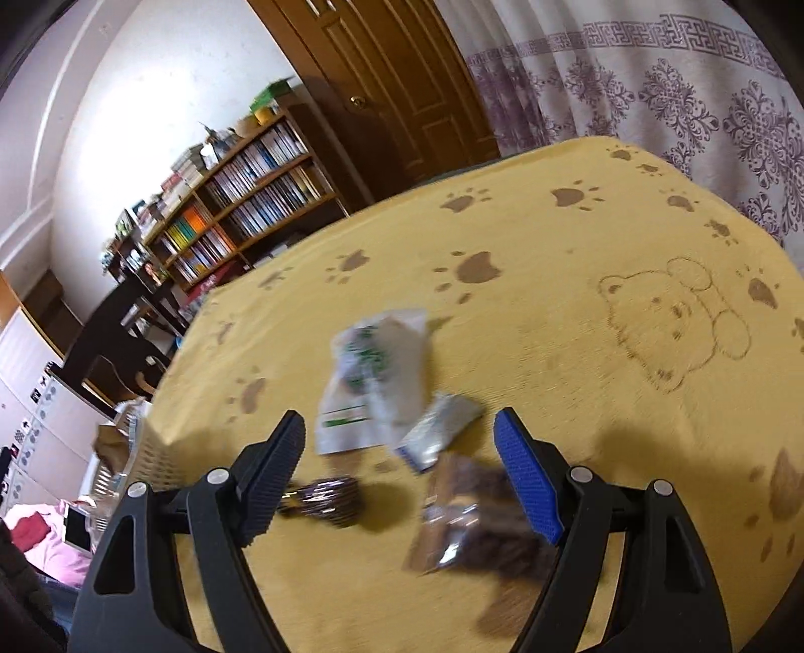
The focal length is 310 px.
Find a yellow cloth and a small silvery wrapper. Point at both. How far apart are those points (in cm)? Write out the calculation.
Yellow cloth: at (593, 293), depth: about 18.4 cm
Small silvery wrapper: at (450, 413), depth: about 16.4 cm
Gap across the image: about 12.8 cm
Depth gap = 18.4 - 16.4 = 2.0 cm
Distance = sqrt(gap across the image^2 + depth gap^2) = sqrt(12.8^2 + 2.0^2) = 13.0 cm
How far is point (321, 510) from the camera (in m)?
0.143
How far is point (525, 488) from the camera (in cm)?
7.9
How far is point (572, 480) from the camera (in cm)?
6.7
